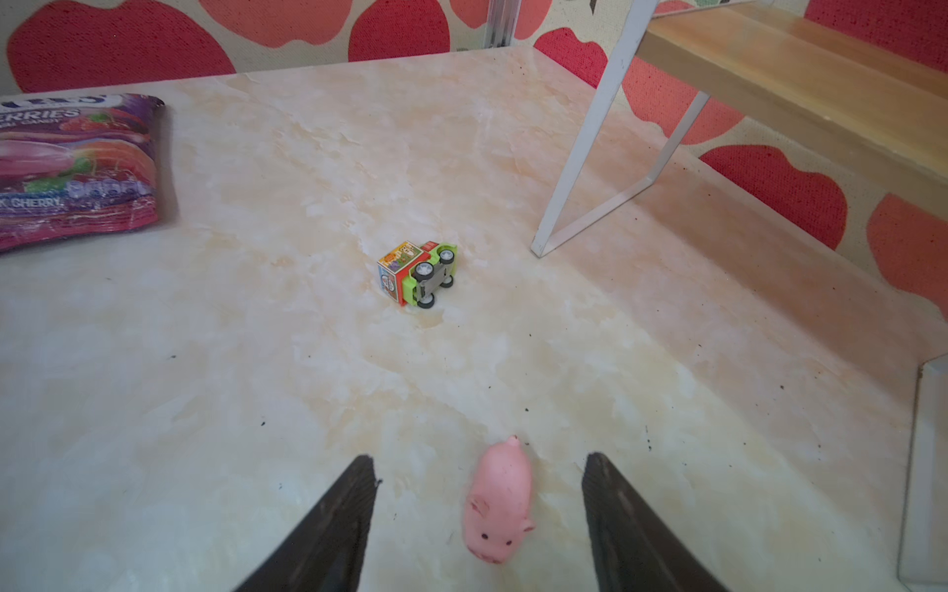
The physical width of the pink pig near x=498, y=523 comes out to 34mm.
